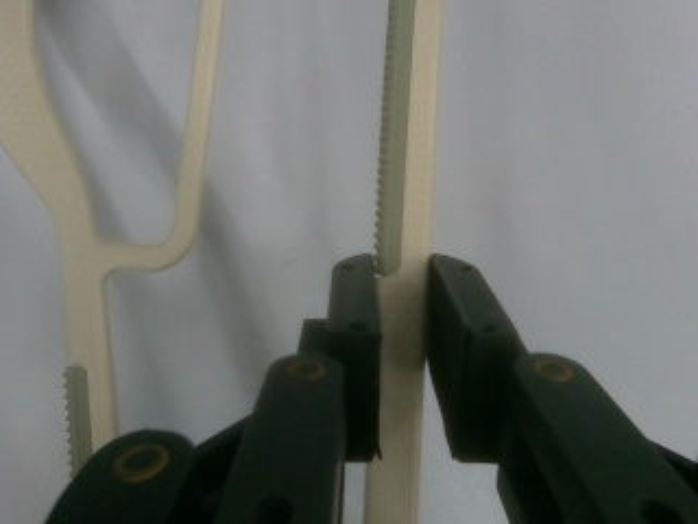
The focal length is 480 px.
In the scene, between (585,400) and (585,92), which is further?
(585,92)

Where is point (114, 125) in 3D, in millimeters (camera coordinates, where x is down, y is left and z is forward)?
(-45, 77, 156)

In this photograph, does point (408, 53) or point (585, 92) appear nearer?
point (408, 53)

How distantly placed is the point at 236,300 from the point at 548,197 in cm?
11.8

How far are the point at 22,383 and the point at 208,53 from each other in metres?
0.130

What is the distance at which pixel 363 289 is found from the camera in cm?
8.4

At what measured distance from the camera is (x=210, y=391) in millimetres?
171

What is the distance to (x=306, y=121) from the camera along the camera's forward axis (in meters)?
0.160

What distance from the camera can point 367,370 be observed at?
0.237 feet

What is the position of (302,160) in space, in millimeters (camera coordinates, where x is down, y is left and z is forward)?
(-35, 16, 162)

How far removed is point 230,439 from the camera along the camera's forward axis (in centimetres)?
6.4

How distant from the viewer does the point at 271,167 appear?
162mm

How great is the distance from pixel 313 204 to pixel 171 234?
0.049 meters

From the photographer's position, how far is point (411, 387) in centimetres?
8.9

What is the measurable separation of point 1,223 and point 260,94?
96 millimetres

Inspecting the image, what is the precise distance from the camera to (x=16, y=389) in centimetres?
16.6

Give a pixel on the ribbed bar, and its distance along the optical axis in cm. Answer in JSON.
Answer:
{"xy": [417, 132], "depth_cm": 8.6}
